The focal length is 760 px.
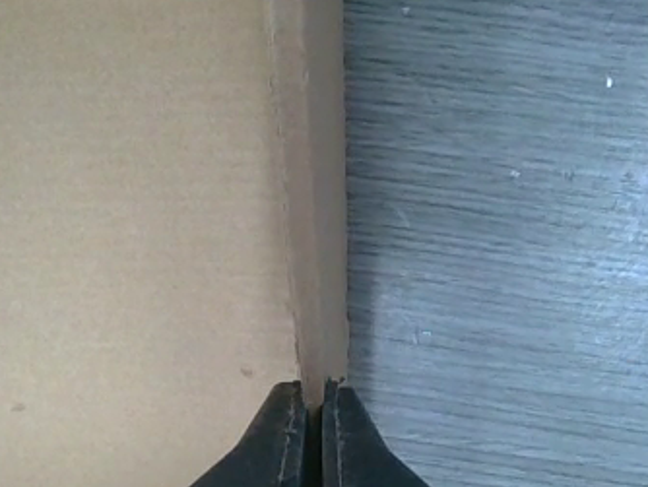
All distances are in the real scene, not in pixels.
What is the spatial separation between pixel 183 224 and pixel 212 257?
1.1 centimetres

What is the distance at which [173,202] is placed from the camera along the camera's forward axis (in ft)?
0.60

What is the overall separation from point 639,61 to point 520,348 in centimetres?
7.1

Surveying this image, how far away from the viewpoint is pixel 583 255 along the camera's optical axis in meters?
0.18

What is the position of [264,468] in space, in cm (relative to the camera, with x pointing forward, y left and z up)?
(9.6, 0.8, -2.9)

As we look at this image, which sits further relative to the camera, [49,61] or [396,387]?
[396,387]

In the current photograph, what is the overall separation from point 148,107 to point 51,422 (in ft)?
0.31

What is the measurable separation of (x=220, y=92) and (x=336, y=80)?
0.03 meters

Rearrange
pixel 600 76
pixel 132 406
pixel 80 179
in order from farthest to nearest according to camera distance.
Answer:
pixel 132 406 → pixel 80 179 → pixel 600 76

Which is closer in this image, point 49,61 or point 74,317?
point 49,61

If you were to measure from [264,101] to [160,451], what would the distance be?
102 mm

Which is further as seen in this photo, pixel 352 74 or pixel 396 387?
pixel 396 387

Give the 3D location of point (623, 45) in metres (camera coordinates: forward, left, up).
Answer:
(0.160, -0.062, 0.041)

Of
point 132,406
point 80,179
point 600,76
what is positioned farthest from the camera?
point 132,406

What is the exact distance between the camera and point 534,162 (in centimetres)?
17.1

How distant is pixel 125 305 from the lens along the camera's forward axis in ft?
0.64

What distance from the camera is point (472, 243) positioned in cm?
17.9

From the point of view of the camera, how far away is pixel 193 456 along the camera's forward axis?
0.21m

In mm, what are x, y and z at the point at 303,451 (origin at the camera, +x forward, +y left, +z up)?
(107, 3, -30)

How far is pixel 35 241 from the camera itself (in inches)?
7.51

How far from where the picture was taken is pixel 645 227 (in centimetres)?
17.3

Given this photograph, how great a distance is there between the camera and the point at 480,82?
0.17 metres
